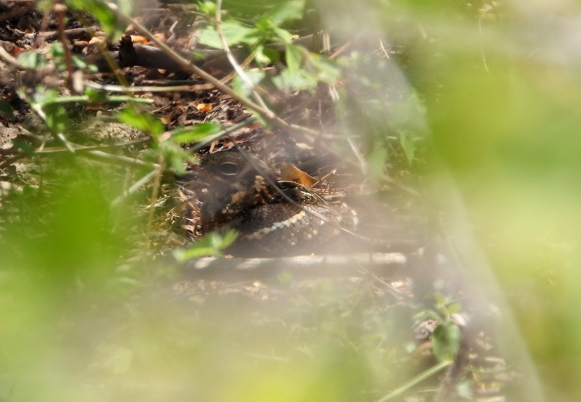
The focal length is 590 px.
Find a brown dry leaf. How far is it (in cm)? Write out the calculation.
Location: (296, 175)
Endpoints: (281, 168), (315, 182)
Size in the image = sqrt((315 - 281)**2 + (182 - 168)**2) = 37 px
Actual size ~ 3.0 cm
Distance from the camera = focal length * actual size / size in the image = 590 * 3.0 / 37 = 47.8 cm
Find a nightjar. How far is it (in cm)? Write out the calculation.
Location: (267, 208)
Endpoints: (199, 177), (348, 235)
Size in the image = sqrt((348 - 199)**2 + (235 - 177)**2) = 160 px
Actual size ~ 11.9 cm
Distance from the camera = focal length * actual size / size in the image = 590 * 11.9 / 160 = 43.9 cm
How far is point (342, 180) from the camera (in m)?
0.47
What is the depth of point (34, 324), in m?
0.14
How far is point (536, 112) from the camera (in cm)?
13.6
